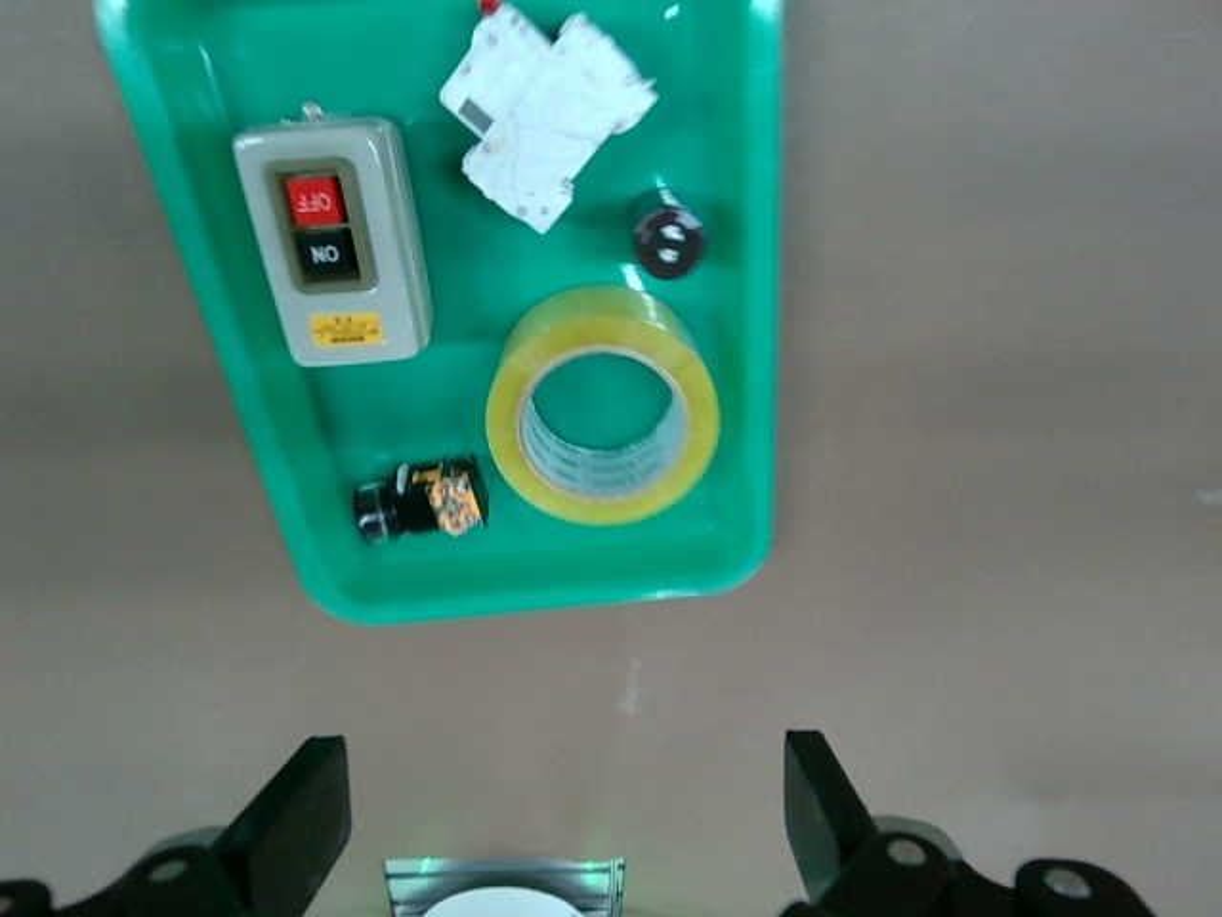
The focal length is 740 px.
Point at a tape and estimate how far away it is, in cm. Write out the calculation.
Pixel: (583, 486)
Opposite edges: (544, 303), (650, 515)
Apparent span = sqrt((650 - 544)**2 + (515 - 303)**2) = 237 px
True span ~ 11.7 cm
Depth = focal length * true span / apparent span = 740 * 11.7 / 237 = 36.5 cm
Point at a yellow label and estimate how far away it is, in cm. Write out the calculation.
Pixel: (358, 329)
Opposite edges: (312, 332), (381, 328)
Apparent span = sqrt((381 - 312)**2 + (332 - 328)**2) = 69 px
True span ~ 2.9 cm
Depth = focal length * true span / apparent span = 740 * 2.9 / 69 = 31.1 cm
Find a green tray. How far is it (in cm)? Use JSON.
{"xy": [205, 67], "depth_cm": 30.9}
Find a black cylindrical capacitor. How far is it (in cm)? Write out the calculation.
Pixel: (669, 237)
Opposite edges: (634, 233), (703, 233)
Apparent span = 703 - 634 = 69 px
True span ~ 2.9 cm
Depth = focal length * true span / apparent span = 740 * 2.9 / 69 = 31.1 cm
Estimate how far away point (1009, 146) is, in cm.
34.4
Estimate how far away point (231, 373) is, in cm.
34.9
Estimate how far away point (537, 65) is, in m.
0.289
